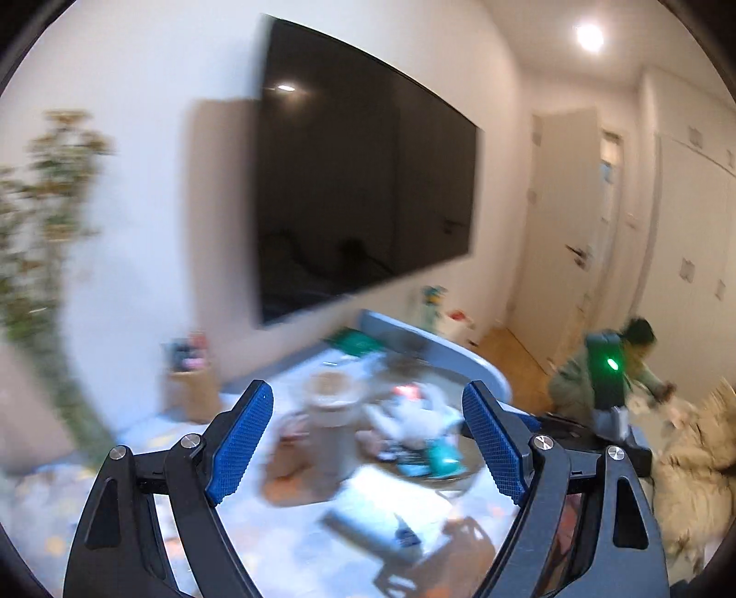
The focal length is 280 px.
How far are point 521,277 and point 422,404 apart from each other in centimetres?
222.6

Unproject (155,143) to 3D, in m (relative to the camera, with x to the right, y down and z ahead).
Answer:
(-0.321, -0.250, 0.288)

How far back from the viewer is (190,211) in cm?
38.1

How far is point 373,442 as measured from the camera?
1.282ft

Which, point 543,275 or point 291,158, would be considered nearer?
point 291,158

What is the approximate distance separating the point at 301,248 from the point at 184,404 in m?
0.349

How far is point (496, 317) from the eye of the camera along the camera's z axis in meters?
2.381

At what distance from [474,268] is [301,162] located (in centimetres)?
127.6

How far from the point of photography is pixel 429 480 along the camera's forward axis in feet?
1.168

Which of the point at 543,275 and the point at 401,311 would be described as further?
the point at 543,275

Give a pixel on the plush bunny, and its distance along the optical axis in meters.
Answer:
(409, 414), 0.435 meters

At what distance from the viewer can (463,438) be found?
441mm

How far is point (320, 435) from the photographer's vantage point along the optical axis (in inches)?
10.84

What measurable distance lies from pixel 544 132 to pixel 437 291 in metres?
1.925

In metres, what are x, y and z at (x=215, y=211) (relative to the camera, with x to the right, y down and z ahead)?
(-0.255, -0.162, 0.417)

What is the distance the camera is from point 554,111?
151.2 cm

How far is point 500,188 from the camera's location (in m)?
1.474

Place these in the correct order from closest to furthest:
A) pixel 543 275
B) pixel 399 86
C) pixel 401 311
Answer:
pixel 399 86 → pixel 401 311 → pixel 543 275
